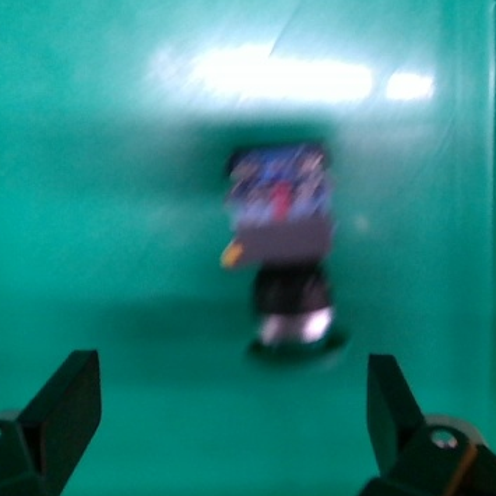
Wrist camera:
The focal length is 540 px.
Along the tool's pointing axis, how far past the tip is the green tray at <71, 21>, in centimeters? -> 5cm
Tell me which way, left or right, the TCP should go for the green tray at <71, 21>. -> left
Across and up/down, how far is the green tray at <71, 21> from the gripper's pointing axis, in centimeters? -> 6cm left; 11cm up
